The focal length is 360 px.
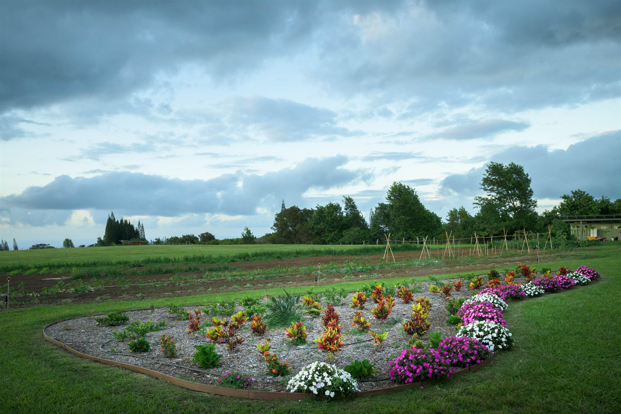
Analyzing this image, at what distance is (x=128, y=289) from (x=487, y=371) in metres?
13.6

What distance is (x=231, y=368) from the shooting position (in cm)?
528

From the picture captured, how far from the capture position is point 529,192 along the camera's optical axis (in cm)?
4616

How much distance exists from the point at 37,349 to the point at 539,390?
7.69 metres

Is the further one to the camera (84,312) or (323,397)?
(84,312)

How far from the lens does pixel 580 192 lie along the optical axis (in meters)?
50.7

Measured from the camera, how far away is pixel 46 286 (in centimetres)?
1505

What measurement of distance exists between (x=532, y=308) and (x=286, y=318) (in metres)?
5.39

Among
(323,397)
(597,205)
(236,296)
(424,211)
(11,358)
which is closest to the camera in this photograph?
(323,397)

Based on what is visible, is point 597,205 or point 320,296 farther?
point 597,205

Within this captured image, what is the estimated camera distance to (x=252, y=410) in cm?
391

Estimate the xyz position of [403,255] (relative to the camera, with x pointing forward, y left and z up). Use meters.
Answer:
(30.02, -7.78, -3.99)

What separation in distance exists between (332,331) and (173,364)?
2.42 m

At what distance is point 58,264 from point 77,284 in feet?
38.3

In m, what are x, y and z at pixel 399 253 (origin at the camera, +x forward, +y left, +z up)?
(33.38, -8.22, -4.29)

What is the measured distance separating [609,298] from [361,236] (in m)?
49.1

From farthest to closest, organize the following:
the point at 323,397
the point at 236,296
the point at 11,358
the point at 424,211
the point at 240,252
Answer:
the point at 424,211, the point at 240,252, the point at 236,296, the point at 11,358, the point at 323,397

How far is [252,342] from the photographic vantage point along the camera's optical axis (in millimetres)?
6414

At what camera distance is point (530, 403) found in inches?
156

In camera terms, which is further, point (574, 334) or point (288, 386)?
point (574, 334)

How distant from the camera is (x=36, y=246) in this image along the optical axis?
145 ft

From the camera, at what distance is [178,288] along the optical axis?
1431 centimetres

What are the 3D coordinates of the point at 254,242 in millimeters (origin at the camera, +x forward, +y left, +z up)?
(65312, 10116, -6457)
